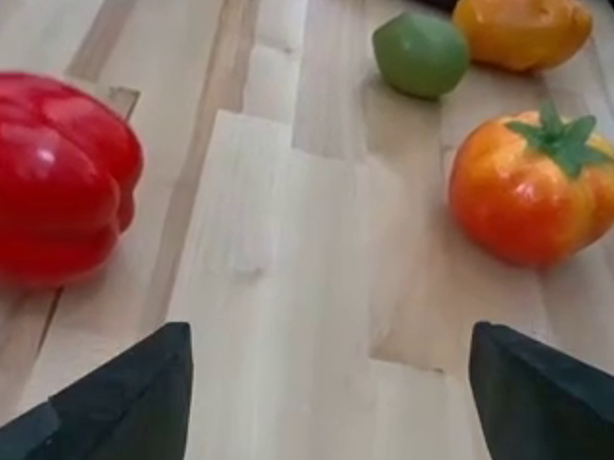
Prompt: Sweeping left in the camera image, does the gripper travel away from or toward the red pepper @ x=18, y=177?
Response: Toward

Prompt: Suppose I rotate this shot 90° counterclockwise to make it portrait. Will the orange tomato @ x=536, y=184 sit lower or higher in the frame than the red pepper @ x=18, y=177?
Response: Higher

